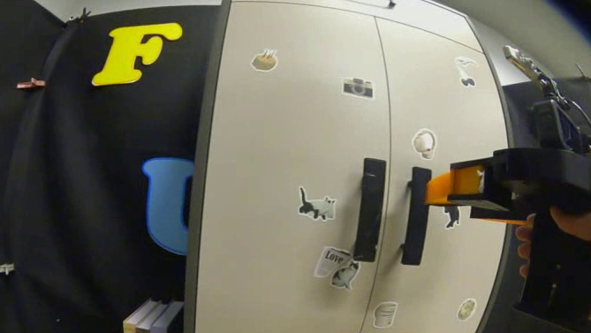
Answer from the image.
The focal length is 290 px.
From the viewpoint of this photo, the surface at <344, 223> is 0.367m away.
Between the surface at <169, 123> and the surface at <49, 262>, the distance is 0.638m.
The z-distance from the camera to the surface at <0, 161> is 0.492m.
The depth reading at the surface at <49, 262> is 0.582m.
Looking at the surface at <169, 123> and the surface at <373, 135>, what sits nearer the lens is the surface at <373, 135>.
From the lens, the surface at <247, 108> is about 0.381m away.
